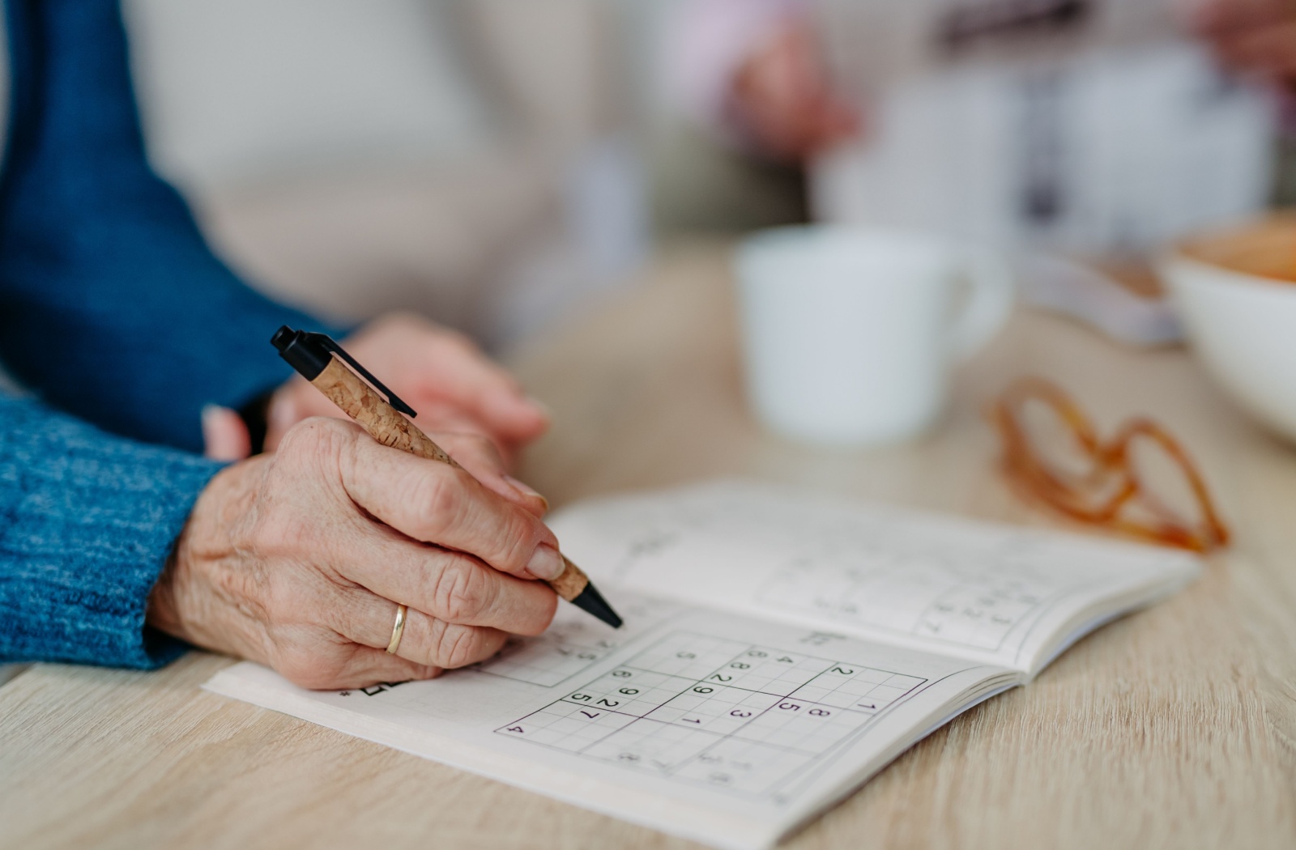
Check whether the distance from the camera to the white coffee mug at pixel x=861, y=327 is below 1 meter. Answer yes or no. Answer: yes
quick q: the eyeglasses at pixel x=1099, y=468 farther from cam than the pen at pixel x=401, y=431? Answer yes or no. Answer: yes
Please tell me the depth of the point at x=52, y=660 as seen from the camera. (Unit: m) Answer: 0.431
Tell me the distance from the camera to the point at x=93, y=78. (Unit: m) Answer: 0.630
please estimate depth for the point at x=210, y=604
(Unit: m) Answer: 0.424
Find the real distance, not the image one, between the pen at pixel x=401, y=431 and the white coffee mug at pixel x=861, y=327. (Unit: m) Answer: 0.272
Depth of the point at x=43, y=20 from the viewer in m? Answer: 0.631
